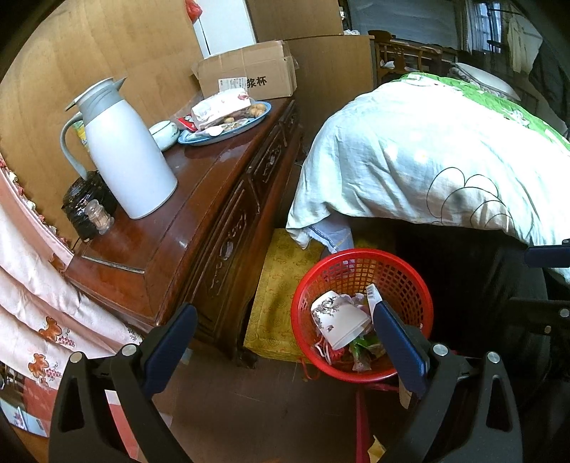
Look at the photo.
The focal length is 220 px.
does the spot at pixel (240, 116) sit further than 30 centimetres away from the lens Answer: Yes
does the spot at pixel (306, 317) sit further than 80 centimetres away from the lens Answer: No
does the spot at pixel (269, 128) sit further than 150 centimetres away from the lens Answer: No
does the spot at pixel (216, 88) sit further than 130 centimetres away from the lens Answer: No
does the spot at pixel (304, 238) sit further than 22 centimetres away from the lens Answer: Yes
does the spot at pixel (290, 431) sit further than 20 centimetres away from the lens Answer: Yes
